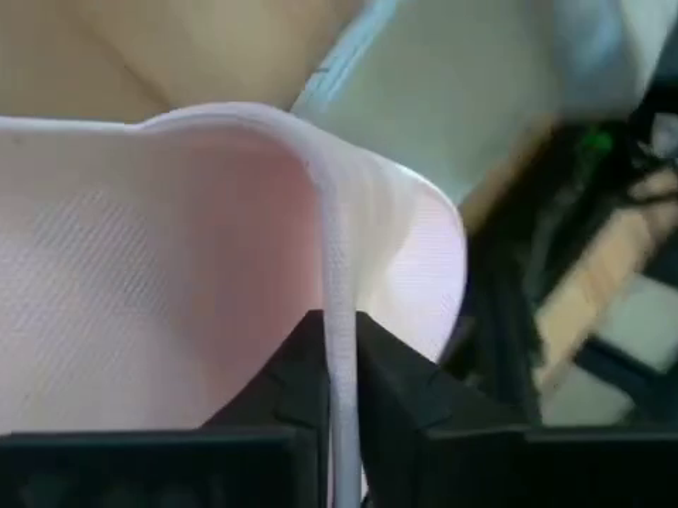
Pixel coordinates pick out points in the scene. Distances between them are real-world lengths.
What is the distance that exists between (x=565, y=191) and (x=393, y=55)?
5.47 inches

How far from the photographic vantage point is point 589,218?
0.28 metres

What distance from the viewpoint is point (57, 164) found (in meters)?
0.12

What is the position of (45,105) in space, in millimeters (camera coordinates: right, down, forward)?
(-87, -44, 130)

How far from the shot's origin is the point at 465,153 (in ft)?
0.72

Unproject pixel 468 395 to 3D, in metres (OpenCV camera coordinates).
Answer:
(0.018, 0.020, 0.068)

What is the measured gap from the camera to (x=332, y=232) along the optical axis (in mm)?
88

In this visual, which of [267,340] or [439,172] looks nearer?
[267,340]

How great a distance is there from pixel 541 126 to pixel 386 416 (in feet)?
0.71

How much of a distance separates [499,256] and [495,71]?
0.305ft

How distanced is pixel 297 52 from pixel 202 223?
0.08 metres

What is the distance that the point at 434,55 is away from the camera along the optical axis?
0.625 ft

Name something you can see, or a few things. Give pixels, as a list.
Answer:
- pink slide (331, 268)

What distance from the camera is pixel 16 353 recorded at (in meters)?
0.11

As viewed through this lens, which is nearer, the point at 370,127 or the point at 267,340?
the point at 267,340

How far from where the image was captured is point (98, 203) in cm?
12.0

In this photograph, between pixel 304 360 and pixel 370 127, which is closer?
pixel 304 360

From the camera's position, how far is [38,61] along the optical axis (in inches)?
4.95
